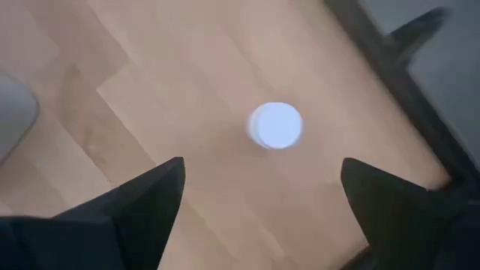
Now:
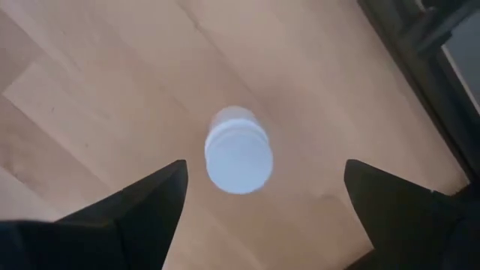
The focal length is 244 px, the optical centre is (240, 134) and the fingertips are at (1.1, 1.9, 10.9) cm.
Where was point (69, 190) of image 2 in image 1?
[126, 168]
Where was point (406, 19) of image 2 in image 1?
[382, 49]
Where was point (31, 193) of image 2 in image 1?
[96, 170]
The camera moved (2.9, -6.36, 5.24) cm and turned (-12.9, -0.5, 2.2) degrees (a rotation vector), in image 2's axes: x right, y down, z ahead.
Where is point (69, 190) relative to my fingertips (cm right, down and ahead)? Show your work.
Match in image 1: (126, 168)
Lens distortion: small
Without the rotation = (126, 168) rotated by (12.9, 0.5, -2.2) degrees = (130, 117)
Disparity in y = 117 - 190 = -73 px
Pixels from centre = 117 - 134 = -17 px
Depth = (focal length × move down - pixels from centre × move ahead) / disparity = (244 × (-6.36) - (-17) × 5.24) / (-73) = (-1551.84 - (-89.08)) / (-73) = -1462.76 / (-73) = 20.0 cm
Right of the camera ≈ -14.2 cm
Down from the camera ≈ 4.6 cm
From the fingertips = (right, down, depth) - fingertips = (-14.2, 4.6, 20.0) - (1.1, 1.9, 10.9) = (-15.3, 2.7, 9.1) cm
Between the fingers? no
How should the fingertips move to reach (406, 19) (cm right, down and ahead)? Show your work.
Match in image 1: (382, 49)
Lens distortion: small
Without the rotation = (382, 49) rotated by (12.9, 0.5, -2.2) degrees = (397, -26)
Disparity in y = -26 - 19 = -45 px
Pixels from centre = -26 - 134 = -160 px
Depth = (focal length × move down - pixels from centre × move ahead) / disparity = (244 × (-6.36) - (-160) × 5.24) / (-45) = (-1551.84 - (-838.4)) / (-45) = -713.44 / (-45) = 15.9 cm
Right of the camera ≈ 11.0 cm
Down from the camera ≈ -7.6 cm
From the fingertips = (right, down, depth) - fingertips = (11.0, -7.6, 15.9) - (1.1, 1.9, 10.9) = (9.9, -9.5, 5.0) cm
Between the fingers? no
